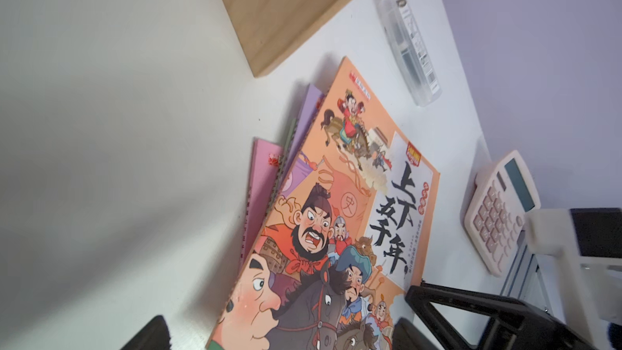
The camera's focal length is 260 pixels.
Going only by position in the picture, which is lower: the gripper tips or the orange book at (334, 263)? The gripper tips
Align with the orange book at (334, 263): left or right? Right
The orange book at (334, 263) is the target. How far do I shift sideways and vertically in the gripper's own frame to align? Right 4.2 cm, then down 5.8 cm
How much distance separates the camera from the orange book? 20.3 cm
